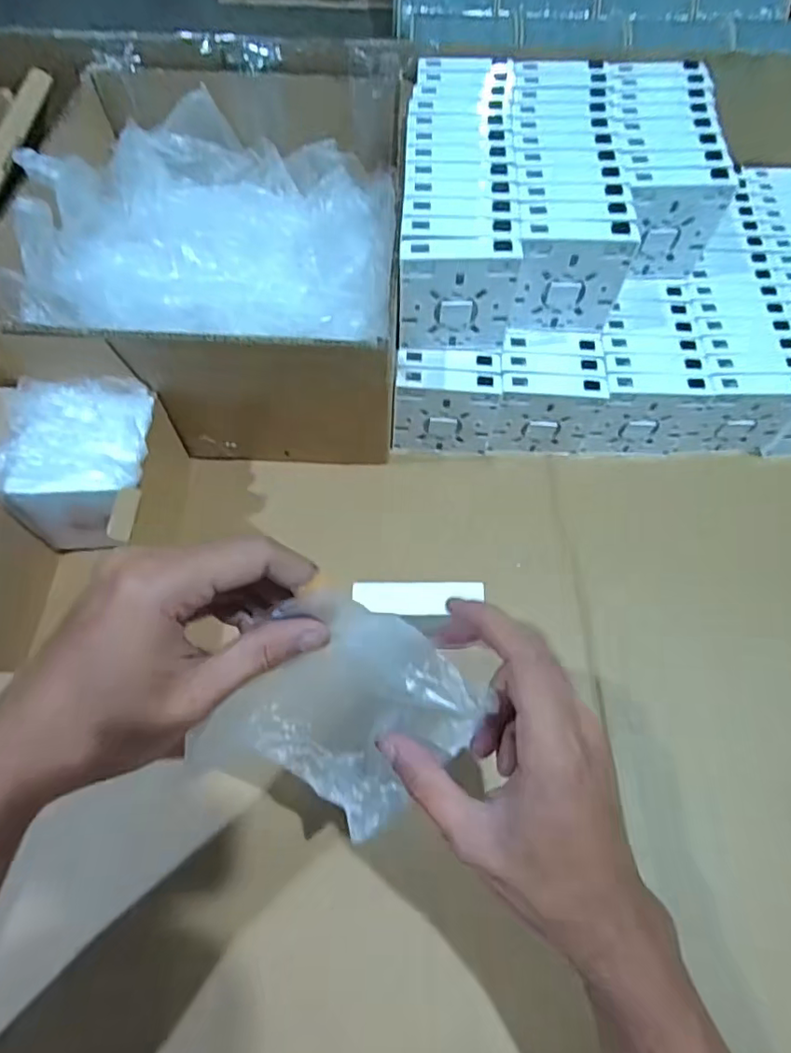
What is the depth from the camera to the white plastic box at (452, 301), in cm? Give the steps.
Edges: (399, 294), (514, 294)
Actual size across the view ≈ 8.9 cm
Size in pixels = 514 - 399 = 115 px
Focal length ≈ 560 px
Distance from the camera = focal length * actual size / size in pixels = 560 * 8.9 / 115 = 43.3 cm
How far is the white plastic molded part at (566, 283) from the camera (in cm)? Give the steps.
Edges: (511, 328), (635, 223)
Actual size across the view ≈ 12.8 cm
Size in pixels = sqrt((635 - 511)^2 + (328 - 223)^2) = 162 px
Distance from the camera = focal length * actual size / size in pixels = 560 * 12.8 / 162 = 44.2 cm
